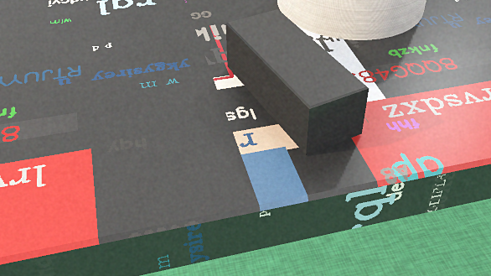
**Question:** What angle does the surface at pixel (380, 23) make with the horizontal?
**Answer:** 90°

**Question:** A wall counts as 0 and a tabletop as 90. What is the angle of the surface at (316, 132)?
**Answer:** 0°

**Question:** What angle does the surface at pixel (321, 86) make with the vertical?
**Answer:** 90°

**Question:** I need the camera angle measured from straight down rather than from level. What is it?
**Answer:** 49°

